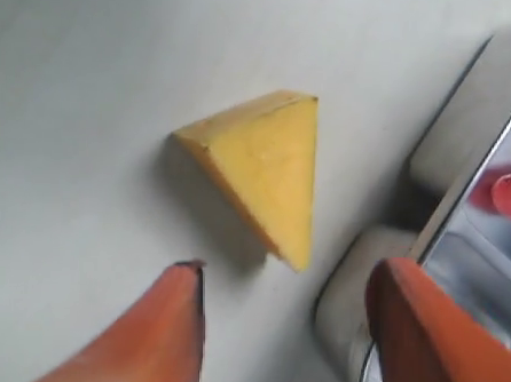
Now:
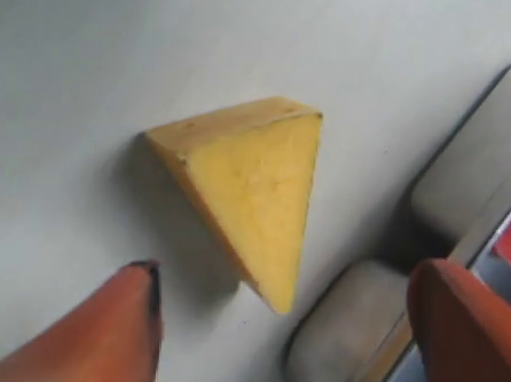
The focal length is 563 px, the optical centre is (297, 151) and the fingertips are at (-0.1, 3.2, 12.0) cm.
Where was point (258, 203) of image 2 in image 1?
[271, 177]
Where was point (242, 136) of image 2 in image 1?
[252, 123]
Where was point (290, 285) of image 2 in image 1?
[306, 245]
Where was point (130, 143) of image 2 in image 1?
[162, 143]
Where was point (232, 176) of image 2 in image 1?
[247, 156]
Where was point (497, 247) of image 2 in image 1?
[495, 203]
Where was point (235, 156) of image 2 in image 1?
[248, 139]
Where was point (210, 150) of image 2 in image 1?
[227, 137]
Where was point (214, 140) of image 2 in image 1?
[230, 128]
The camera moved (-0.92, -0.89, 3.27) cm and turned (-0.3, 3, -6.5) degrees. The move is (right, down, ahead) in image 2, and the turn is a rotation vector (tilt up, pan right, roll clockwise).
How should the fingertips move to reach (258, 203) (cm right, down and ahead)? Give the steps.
Same point in image 1: (271, 177)
Lens distortion: small
With the camera's turn undone = (271, 177) rotated by (0.3, -3, 6.5) degrees = (239, 169)
Parallax in y = 169 - 203 = -34 px
Pixels from centre = 169 - 151 = 18 px
Depth = (focal length * move down - pixels from centre * move ahead) / parallax = (563 * (-0.89) - 18 * 3.27) / (-34) = (-501.07 - 58.86) / (-34) = -559.93 / (-34) = 16.5 cm
Right of the camera = (x - centre x) * depth / focal length = (258 - 297) * 16.5 / 563 = -1.1 cm
Down from the camera = (y - centre y) * depth / focal length = (203 - 151) * 16.5 / 563 = 1.5 cm
Offset = (right, down, depth) - fingertips = (-1.1, 1.5, 16.5) - (-0.1, 3.2, 12.0) = (-1.0, -1.7, 4.5) cm
Between the fingers? no
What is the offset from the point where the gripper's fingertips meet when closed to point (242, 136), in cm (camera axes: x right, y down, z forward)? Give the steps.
Same point in image 1: (252, 123)
Lens distortion: small
With the camera's turn undone = (252, 123) rotated by (0.3, -3, 6.5) degrees = (226, 113)
Parallax in y = 113 - 136 = -23 px
Pixels from centre = 113 - 151 = -38 px
Depth = (focal length * move down - pixels from centre * move ahead) / parallax = (563 * (-0.89) - (-38) * 3.27) / (-23) = (-501.07 - (-124.26)) / (-23) = -376.81 / (-23) = 16.4 cm
Right of the camera = (x - centre x) * depth / focal length = (242 - 297) * 16.4 / 563 = -1.6 cm
Down from the camera = (y - centre y) * depth / focal length = (136 - 151) * 16.4 / 563 = -0.4 cm
Offset = (right, down, depth) - fingertips = (-1.6, -0.4, 16.4) - (-0.1, 3.2, 12.0) = (-1.5, -3.6, 4.4) cm
Between the fingers? no
